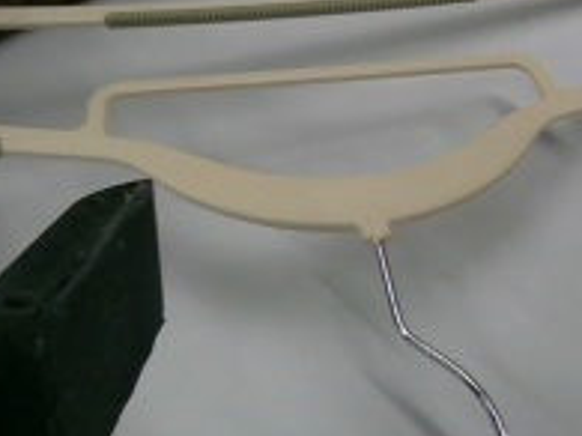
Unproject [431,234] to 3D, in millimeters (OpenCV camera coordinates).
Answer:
(45, 5, 206)

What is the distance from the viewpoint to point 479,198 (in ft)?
0.697

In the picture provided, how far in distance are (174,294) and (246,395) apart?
0.141ft

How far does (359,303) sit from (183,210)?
0.236 feet

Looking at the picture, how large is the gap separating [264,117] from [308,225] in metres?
0.083

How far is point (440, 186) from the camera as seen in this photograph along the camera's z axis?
0.634ft

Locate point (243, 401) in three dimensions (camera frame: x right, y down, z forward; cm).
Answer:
(-1.3, 5.0, 18.2)

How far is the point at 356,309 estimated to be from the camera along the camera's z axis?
19.4 cm

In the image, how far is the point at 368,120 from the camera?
0.803ft

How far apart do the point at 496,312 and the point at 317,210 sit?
0.197 ft

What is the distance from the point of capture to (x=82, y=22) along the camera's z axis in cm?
27.5

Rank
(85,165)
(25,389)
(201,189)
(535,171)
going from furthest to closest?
(85,165) > (535,171) > (201,189) > (25,389)

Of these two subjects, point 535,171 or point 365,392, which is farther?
point 535,171

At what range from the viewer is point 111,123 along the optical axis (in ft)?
0.868

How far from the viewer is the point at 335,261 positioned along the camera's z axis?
0.673ft

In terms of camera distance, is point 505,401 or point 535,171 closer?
point 505,401

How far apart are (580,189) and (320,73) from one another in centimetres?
11.1

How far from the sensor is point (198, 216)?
8.88 inches

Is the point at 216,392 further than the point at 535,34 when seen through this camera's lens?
No

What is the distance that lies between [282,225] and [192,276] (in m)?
0.042

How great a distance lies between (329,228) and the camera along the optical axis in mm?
183

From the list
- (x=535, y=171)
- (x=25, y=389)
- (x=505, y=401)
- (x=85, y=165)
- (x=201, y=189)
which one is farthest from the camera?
(x=85, y=165)

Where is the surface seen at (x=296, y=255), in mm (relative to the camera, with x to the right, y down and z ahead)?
(2, 12, 209)
